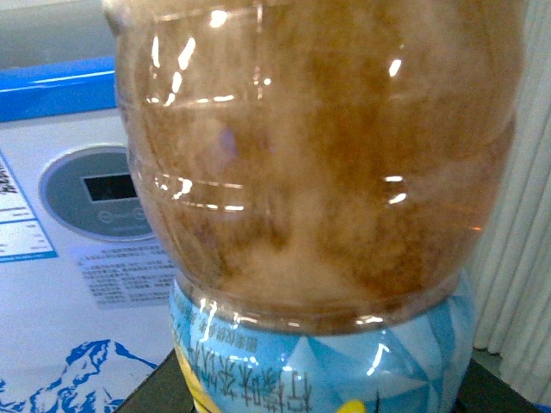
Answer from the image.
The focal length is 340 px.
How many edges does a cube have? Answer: Twelve edges
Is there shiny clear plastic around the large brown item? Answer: Yes, the brown item is wrapped in shiny clear plastic.
Check: the spot at pixel (111, 172) nearer than 500 millimetres to camera? Reply YES or NO. Answer: YES
Tell me the distance from the camera to the spot located at (52, 293). Give it in mm. Say it as you would aloud. Answer: two hundred ninety-two millimetres
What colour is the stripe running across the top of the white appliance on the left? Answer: The stripe is blue.
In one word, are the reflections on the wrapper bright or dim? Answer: Bright
Distance from camera to the white ribbed curtain located at (525, 259) minus distance to the spot at pixel (74, 247): what is it (mm)? Say it as you would aloud. Answer: four hundred sixteen millimetres
How much distance separates the camera from the round display panel located at (95, 194) (mm)? Say it as you would aloud. Answer: two hundred forty-one millimetres
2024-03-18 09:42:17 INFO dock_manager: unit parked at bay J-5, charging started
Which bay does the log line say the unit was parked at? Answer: The unit was parked at bay J-5.
